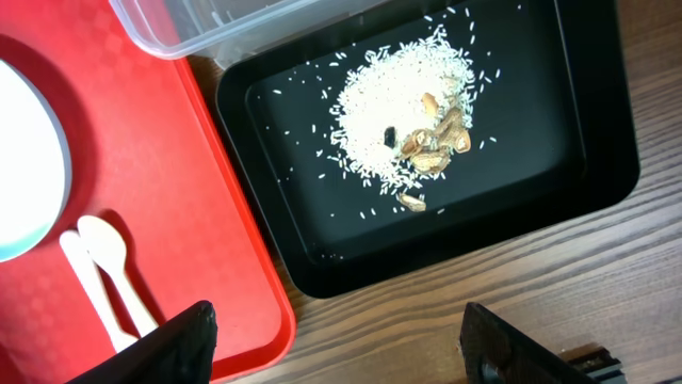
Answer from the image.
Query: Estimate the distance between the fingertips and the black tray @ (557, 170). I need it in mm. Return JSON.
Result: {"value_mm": 268}
